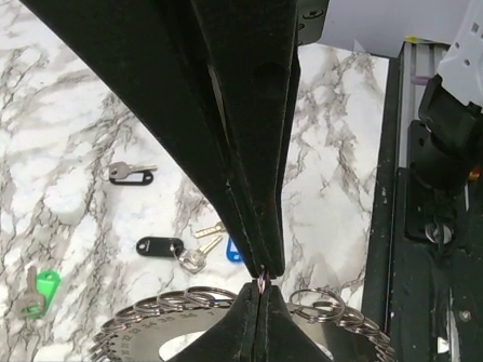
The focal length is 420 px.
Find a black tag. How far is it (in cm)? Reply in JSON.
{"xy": [151, 247], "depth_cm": 42.9}
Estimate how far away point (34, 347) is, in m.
0.366
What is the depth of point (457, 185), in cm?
49.3
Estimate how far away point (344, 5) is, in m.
0.672
